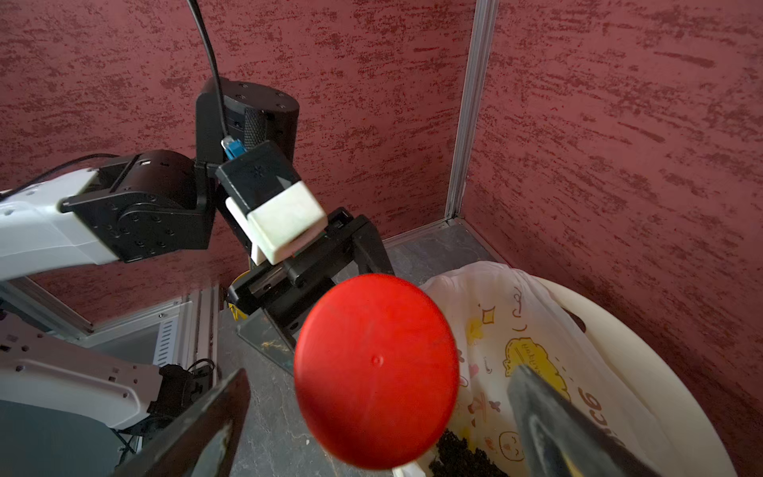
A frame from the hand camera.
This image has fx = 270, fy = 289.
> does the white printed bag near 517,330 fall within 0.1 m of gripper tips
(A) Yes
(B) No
(B)
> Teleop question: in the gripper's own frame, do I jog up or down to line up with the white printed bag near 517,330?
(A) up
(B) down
(B)
